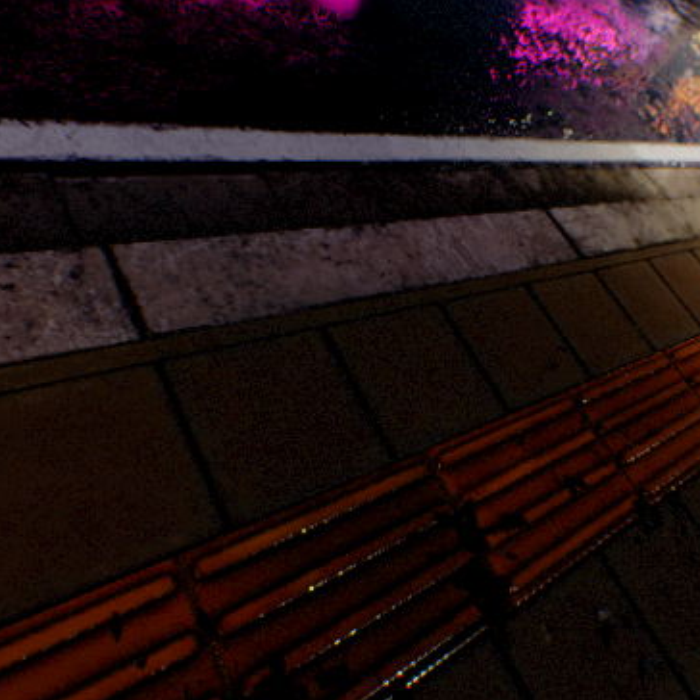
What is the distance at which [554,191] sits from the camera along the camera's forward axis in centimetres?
252

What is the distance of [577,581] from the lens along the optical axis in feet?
3.95

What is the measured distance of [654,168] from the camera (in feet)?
10.3

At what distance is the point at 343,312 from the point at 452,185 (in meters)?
1.07

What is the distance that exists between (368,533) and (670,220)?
2.00m

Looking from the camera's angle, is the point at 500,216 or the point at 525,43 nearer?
the point at 500,216

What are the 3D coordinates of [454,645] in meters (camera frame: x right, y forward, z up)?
(0.18, 1.03, -0.50)

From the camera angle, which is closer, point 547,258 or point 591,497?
point 591,497

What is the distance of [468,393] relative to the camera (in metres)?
1.38

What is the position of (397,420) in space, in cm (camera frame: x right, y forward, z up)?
(10, 126, -14)

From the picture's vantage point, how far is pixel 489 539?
3.83ft

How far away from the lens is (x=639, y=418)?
157cm

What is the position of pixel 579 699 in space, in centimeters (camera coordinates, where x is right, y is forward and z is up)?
(41, 107, -62)

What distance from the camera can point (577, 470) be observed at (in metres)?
1.37

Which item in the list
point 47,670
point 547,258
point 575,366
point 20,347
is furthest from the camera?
point 547,258

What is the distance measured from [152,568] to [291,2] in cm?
234

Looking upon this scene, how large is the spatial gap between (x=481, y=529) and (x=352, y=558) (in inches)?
11.3

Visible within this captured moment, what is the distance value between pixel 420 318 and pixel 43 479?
83cm

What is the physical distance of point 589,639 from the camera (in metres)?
1.14

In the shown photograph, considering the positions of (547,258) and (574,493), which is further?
(547,258)

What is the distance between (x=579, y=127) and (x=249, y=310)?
250 centimetres

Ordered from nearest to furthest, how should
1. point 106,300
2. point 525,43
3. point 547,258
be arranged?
point 106,300
point 547,258
point 525,43

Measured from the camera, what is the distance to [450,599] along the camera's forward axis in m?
1.08
